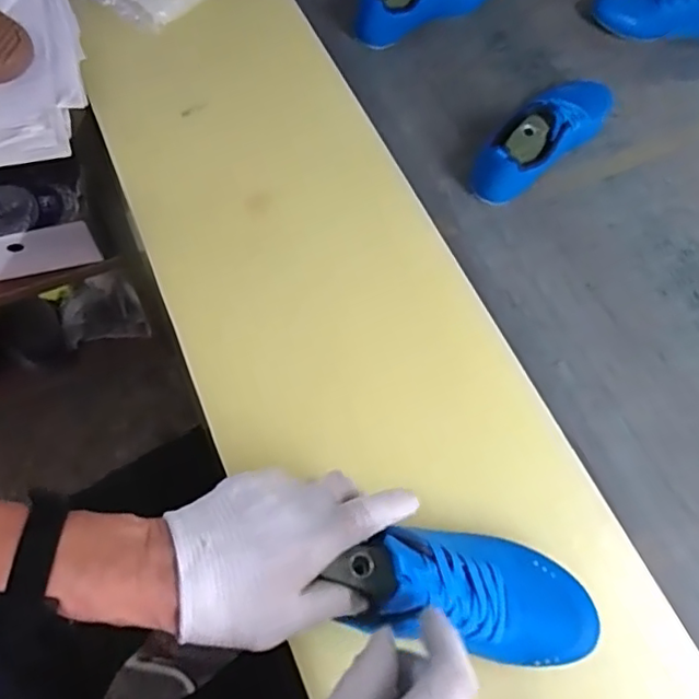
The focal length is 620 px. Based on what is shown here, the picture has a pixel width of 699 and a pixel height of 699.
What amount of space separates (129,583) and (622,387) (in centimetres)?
48.0

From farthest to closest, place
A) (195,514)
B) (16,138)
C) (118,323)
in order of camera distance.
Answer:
(118,323)
(16,138)
(195,514)

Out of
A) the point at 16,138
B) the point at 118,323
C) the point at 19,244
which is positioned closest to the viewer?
the point at 16,138

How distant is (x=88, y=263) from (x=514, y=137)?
0.600 meters

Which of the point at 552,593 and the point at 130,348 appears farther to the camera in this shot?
the point at 130,348

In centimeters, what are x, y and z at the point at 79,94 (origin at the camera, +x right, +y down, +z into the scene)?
(-27.5, -26.0, 58.6)

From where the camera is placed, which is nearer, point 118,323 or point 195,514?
point 195,514

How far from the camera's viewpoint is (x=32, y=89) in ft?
1.871

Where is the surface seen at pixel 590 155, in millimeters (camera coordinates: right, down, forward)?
(284, -233, 738)

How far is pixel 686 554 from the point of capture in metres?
0.563

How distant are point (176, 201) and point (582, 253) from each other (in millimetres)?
431

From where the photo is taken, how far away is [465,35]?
2.626 feet

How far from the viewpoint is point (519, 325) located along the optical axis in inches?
25.12

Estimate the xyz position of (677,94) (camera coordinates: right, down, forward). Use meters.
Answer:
(0.430, -0.339, 0.818)

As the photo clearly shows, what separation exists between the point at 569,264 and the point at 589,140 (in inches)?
7.31

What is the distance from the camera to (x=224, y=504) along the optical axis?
0.397m

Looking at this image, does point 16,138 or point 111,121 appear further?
point 111,121

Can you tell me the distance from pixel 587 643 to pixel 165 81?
0.626 metres

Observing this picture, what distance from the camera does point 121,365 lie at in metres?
1.166

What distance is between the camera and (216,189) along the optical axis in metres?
0.594

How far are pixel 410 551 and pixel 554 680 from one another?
0.159 metres

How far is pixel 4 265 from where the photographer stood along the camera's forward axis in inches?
31.28

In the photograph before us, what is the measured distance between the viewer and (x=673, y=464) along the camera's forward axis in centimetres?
59.3
